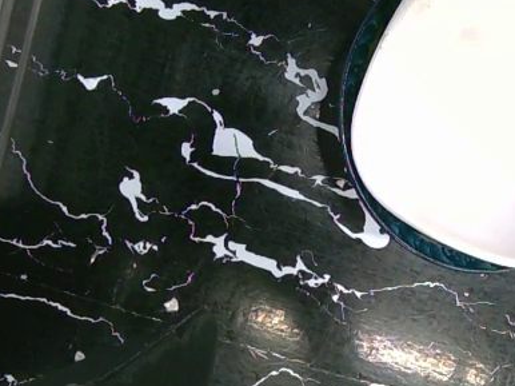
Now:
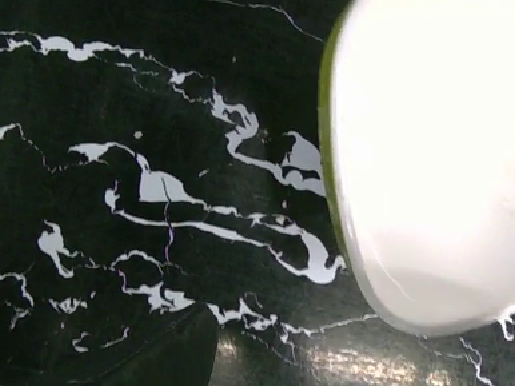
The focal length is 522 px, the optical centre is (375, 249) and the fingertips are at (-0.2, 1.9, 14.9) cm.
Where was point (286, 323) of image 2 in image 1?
[338, 283]
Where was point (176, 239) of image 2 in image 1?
[243, 194]
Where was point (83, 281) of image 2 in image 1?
[156, 225]
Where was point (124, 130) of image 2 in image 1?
[203, 87]
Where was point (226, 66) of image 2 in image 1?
[301, 31]
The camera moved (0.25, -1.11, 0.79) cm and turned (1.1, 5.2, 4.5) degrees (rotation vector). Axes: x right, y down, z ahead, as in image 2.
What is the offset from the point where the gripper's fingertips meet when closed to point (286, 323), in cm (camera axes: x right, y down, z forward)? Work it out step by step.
In image 1: (338, 283)
Lens distortion: small
Without the rotation = (338, 283) rotated by (-1.1, -5.2, -4.5) degrees = (293, 298)
Shift in y = 298 - 323 = -25 px
Pixels from centre = 298 - 249 = 49 px
Depth = (focal length * move down - pixels from centre * move ahead) / shift = (522 * (-1.11) - 49 * 0.79) / (-25) = (-579.42 - 38.71) / (-25) = -618.13 / (-25) = 24.7 cm
Right of the camera = (x - centre x) * depth / focal length = (286 - 375) * 24.7 / 522 = -4.2 cm
Down from the camera = (y - centre y) * depth / focal length = (323 - 249) * 24.7 / 522 = 3.5 cm
From the fingertips = (right, down, depth) - fingertips = (-4.2, 3.5, 24.7) - (-0.2, 1.9, 14.9) = (-4.0, 1.6, 9.8) cm
Between the fingers? no
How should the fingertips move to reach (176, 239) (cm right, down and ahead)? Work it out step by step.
In image 1: (243, 194)
Lens distortion: small
Without the rotation = (243, 194) rotated by (-1.1, -5.2, -4.5) degrees = (188, 215)
Shift in y = 215 - 239 = -24 px
Pixels from centre = 215 - 249 = -34 px
Depth = (focal length * move down - pixels from centre * move ahead) / shift = (522 * (-1.11) - (-34) * 0.79) / (-24) = (-579.42 - (-26.86)) / (-24) = -552.56 / (-24) = 23.0 cm
Right of the camera = (x - centre x) * depth / focal length = (176 - 375) * 23.0 / 522 = -8.8 cm
Down from the camera = (y - centre y) * depth / focal length = (239 - 249) * 23.0 / 522 = -0.4 cm
From the fingertips = (right, down, depth) - fingertips = (-8.8, -0.4, 23.0) - (-0.2, 1.9, 14.9) = (-8.6, -2.3, 8.1) cm
Between the fingers? no
